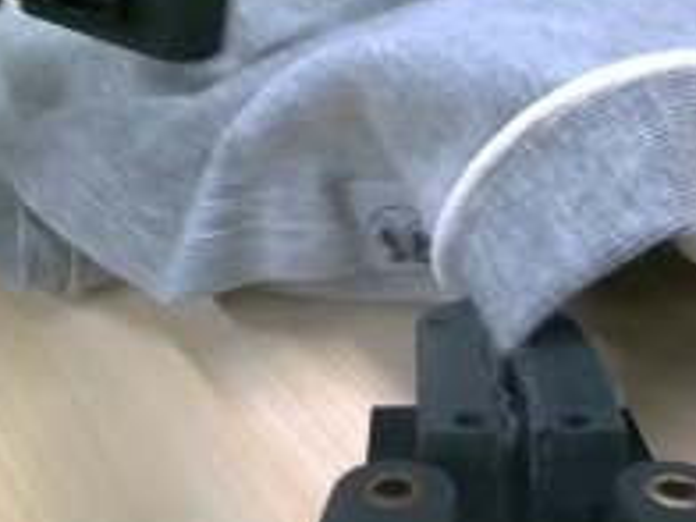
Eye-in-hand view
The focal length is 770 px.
Depth to point (58,232), please. Reply in plain English.
Looks like 22.2 cm.
camera to point (516,463) distance pls
Reply in plain English.
Depth: 8.4 cm.
Give me the depth of point (573,126). Reply in plain English.
Close to 9.6 cm.
Figure out whether point (324,179) or point (111,257) is nearer the camera. Reply in plain English.
Point (324,179) is closer.
Could you estimate how far point (513,360) is from the camera? Reply in plain English.
Approximately 9.3 cm.
